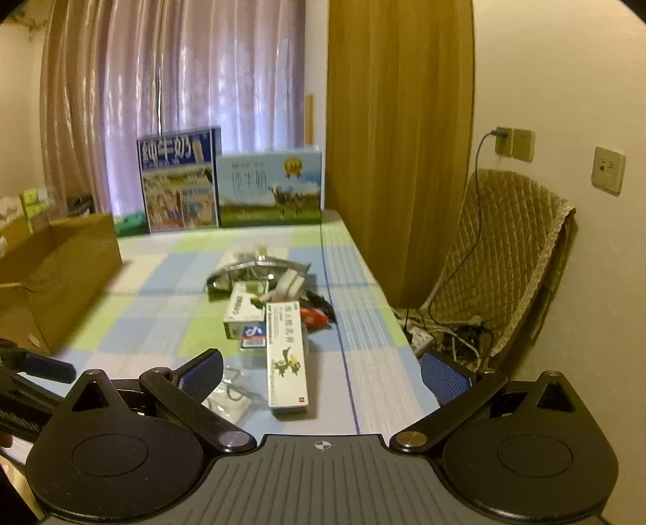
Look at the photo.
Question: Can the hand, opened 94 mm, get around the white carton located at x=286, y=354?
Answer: yes

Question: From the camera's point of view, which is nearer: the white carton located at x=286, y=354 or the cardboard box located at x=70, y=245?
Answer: white carton

